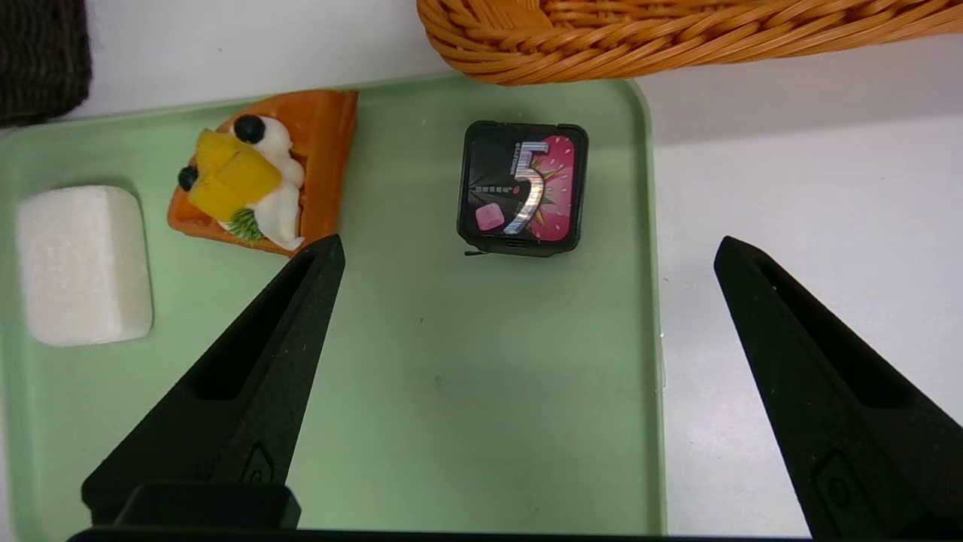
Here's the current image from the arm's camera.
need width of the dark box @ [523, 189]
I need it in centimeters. 4.2
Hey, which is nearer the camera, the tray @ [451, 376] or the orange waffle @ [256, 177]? orange waffle
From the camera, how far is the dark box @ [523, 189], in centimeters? 16.3
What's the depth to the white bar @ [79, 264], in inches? 10.4
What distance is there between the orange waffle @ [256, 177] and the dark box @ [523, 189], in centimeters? 12.4
